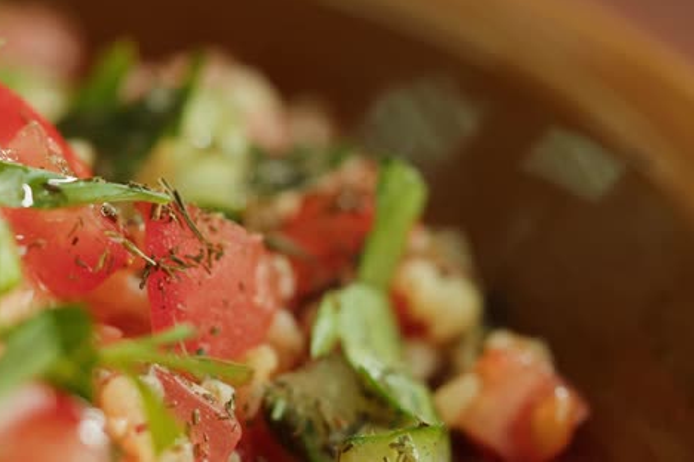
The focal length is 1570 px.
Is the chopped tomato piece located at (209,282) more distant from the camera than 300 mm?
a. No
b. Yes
a. No

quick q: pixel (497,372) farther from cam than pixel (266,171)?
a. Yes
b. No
b. No

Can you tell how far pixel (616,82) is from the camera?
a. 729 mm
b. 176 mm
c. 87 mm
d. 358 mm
b. 176 mm

